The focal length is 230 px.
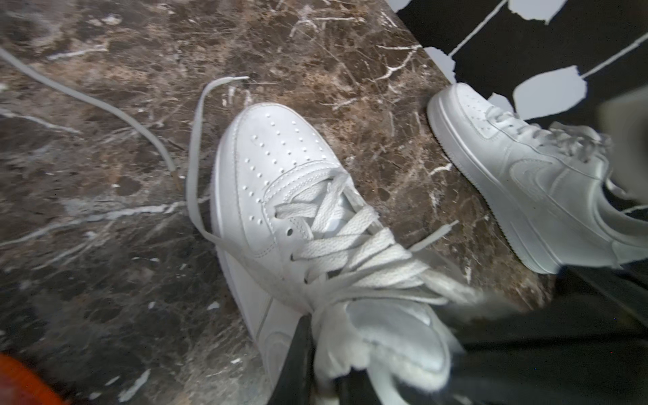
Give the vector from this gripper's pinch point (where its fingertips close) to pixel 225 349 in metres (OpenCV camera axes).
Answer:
(-0.068, 0.055, 0.072)

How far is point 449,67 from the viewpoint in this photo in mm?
485

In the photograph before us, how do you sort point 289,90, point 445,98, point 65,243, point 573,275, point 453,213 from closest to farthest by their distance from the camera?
point 573,275
point 65,243
point 289,90
point 453,213
point 445,98

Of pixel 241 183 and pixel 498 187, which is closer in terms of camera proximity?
pixel 241 183

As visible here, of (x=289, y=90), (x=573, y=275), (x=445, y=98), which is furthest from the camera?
(x=445, y=98)

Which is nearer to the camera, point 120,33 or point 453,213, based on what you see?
point 120,33

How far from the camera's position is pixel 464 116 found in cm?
31.1

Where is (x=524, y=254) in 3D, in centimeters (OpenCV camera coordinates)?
(27.9, 7.4, 30.7)

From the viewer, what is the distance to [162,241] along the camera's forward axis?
17.7 centimetres

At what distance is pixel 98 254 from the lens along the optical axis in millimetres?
161

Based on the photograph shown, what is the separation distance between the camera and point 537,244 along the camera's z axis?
291 mm

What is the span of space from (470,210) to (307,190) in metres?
0.282

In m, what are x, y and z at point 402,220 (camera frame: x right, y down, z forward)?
(0.099, 0.027, 0.268)

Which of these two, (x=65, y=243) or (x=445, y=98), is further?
(x=445, y=98)

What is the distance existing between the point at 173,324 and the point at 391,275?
6.26 inches

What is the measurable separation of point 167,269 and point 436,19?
1.985 ft

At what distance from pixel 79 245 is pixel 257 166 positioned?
0.137 m

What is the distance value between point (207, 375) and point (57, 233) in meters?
0.139

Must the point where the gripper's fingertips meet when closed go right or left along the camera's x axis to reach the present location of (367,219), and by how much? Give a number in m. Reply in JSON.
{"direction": "right", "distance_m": 0.025}

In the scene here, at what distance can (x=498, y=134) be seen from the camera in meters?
0.290

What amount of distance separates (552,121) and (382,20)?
0.348 meters

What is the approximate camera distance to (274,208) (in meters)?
0.136

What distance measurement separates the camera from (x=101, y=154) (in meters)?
0.183

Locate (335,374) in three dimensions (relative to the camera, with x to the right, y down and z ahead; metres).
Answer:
(0.005, 0.046, 0.063)

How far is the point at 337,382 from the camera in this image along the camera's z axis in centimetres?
6.8

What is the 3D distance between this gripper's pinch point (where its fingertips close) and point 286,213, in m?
0.058

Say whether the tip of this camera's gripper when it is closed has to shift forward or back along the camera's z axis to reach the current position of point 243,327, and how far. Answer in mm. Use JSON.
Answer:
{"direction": "forward", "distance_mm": 81}
